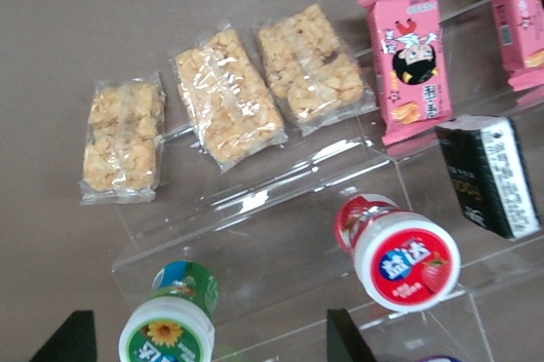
Seen from the hand camera, aiming at the green gum @ <166, 343> calls for a shift down.
The green gum @ <166, 343> is positioned to the gripper's left.
The scene depth at the green gum @ <166, 343> is 0.23 m.
